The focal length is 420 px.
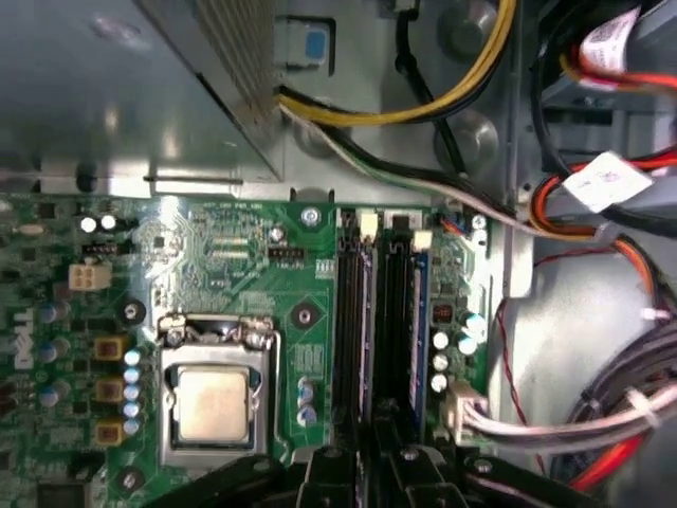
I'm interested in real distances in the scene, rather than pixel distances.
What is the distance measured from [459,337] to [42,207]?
0.613ft

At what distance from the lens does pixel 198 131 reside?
101mm

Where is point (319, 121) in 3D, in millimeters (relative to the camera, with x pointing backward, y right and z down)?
(-161, -7, -53)

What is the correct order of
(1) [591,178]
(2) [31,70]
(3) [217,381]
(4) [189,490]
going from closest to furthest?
(2) [31,70]
(4) [189,490]
(1) [591,178]
(3) [217,381]

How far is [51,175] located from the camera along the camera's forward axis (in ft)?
0.60

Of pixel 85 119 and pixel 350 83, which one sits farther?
pixel 350 83

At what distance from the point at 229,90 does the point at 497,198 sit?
0.472ft

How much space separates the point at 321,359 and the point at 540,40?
0.554 ft

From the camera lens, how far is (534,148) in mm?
188

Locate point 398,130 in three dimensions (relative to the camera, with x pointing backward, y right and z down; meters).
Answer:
(-0.191, 0.028, -0.059)

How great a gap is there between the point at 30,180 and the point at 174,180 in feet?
0.21

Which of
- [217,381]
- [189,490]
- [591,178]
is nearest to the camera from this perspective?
[189,490]

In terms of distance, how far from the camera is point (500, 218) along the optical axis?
17.3cm

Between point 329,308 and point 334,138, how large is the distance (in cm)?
7.2

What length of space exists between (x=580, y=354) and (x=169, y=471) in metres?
0.20

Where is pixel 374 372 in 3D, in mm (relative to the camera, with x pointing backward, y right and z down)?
(-175, 16, 47)

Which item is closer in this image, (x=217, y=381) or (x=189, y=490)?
(x=189, y=490)

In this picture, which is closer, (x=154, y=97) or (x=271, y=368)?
(x=154, y=97)

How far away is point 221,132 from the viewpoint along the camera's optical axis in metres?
0.10

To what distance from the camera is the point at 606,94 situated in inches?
6.62

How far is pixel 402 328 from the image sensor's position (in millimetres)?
172

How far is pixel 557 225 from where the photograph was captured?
165 millimetres

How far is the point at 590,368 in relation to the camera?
20.5cm
